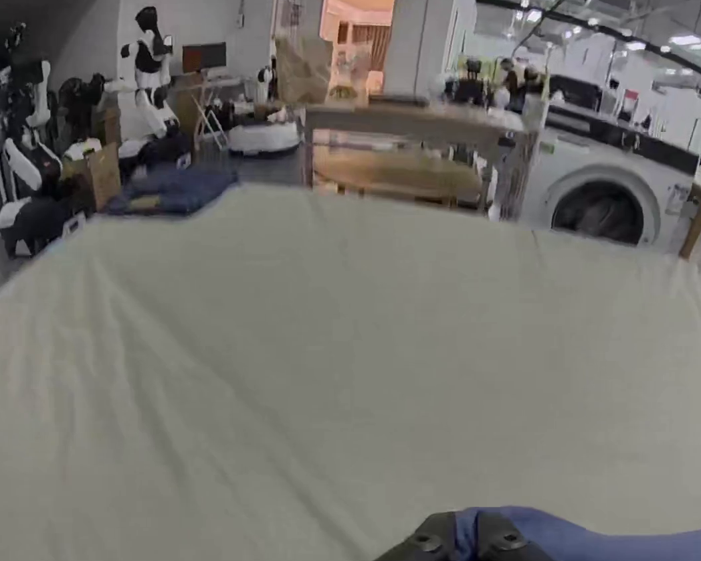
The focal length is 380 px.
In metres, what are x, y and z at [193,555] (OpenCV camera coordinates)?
(-0.131, 0.189, 0.222)

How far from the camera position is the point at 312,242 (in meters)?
0.652

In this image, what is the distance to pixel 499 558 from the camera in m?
0.065

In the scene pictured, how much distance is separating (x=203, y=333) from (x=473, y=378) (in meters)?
0.313

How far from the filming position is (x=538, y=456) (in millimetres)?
283

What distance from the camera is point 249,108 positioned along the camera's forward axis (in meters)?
3.415

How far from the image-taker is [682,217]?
997 mm

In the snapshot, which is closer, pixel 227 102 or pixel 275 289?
pixel 275 289

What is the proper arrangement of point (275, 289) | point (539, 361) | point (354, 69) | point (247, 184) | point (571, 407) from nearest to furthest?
1. point (571, 407)
2. point (539, 361)
3. point (275, 289)
4. point (247, 184)
5. point (354, 69)

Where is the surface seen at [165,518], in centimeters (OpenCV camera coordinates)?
(-16.0, 17.3, 24.6)

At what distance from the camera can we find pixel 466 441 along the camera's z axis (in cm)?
30.4

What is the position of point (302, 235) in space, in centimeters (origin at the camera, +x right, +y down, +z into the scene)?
(-8.5, -7.8, 67.4)

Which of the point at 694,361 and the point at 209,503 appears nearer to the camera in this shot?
the point at 209,503

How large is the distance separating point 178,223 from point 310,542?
64.8cm

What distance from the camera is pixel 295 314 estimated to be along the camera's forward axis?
0.470 m

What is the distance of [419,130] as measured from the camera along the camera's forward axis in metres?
1.300

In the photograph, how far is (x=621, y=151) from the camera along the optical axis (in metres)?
0.972

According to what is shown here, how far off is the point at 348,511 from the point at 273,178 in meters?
3.049

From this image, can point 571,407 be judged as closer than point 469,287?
Yes

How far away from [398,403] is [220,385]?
180mm

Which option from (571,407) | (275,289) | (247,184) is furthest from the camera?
(247,184)

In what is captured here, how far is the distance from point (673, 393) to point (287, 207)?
2.497 feet

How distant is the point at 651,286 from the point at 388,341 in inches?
21.67
